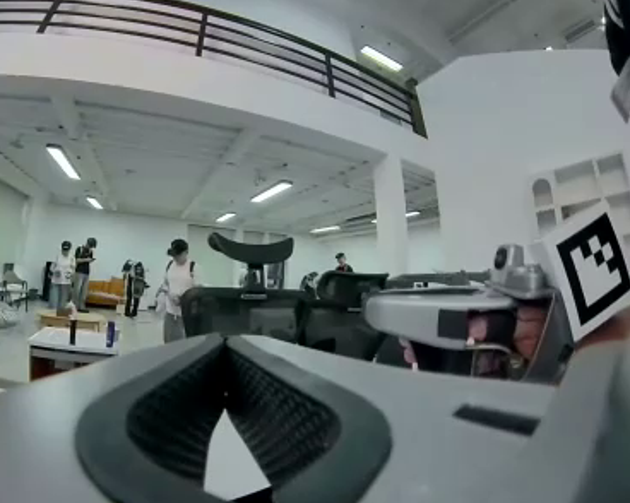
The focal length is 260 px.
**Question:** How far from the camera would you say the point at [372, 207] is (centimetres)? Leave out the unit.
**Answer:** 528

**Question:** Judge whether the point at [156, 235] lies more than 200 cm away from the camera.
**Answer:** Yes.

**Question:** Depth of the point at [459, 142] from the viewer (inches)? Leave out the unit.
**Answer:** 124

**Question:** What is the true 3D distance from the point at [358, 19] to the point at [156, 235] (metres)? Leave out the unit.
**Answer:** 5.11

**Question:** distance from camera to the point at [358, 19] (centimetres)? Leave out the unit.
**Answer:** 301

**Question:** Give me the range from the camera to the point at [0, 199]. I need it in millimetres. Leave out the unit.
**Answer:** 2238

